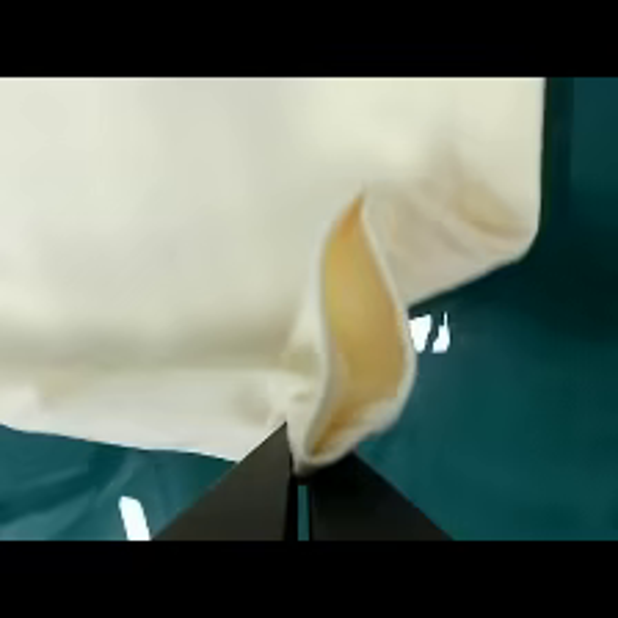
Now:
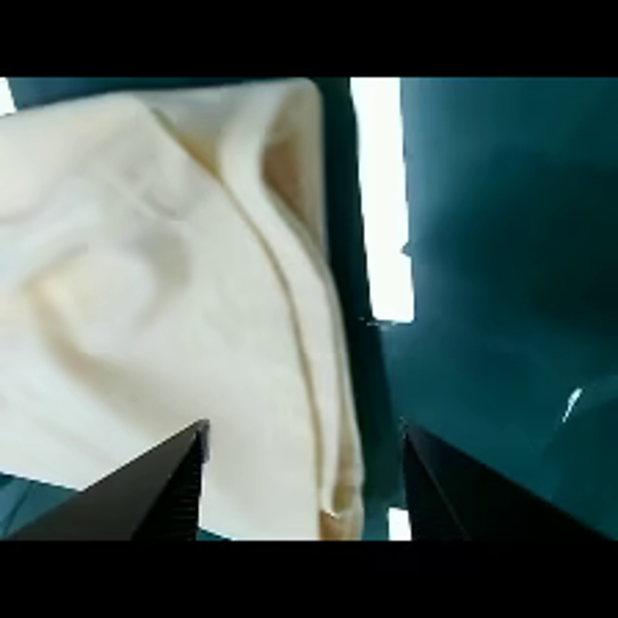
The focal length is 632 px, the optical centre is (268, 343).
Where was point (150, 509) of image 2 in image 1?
on the gripper
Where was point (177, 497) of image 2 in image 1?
on the gripper
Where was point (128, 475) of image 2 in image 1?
on the gripper
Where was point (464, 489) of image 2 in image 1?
on the gripper
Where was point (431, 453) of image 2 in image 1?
on the gripper
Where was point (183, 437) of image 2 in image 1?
on the gripper
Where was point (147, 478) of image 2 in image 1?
on the gripper
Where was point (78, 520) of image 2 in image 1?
on the gripper
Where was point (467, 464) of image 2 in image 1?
on the gripper
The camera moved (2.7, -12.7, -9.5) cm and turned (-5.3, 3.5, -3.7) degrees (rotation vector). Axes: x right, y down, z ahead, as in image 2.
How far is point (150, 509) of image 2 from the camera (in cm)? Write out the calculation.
Same point in image 1: it moves with the camera, so can't triangulate
Depth ~ 11.7 cm
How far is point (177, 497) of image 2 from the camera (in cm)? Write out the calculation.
Same point in image 1: it moves with the camera, so can't triangulate
Depth ~ 13.7 cm
